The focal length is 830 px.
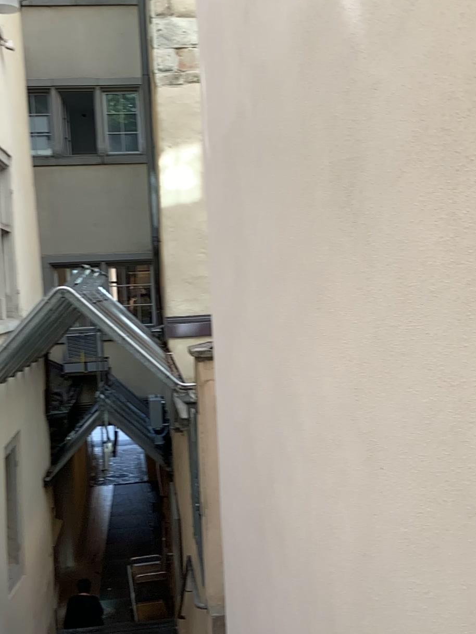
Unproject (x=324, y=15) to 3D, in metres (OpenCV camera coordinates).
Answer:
(0.17, -0.59, 1.64)

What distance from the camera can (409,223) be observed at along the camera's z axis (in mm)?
1223

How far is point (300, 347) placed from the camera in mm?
2051

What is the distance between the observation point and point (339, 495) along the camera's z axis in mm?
1736

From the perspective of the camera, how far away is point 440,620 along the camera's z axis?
1.17m

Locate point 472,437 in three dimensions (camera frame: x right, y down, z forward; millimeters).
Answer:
(292, 150, 1034)

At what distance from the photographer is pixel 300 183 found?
194 cm

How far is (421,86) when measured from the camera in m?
1.14

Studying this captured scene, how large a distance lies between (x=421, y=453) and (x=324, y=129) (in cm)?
75

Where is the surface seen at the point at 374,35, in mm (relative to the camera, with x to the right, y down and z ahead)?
(218, -448, 1331)

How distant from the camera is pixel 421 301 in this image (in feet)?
3.90

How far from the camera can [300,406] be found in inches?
81.9

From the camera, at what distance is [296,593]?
7.48 ft
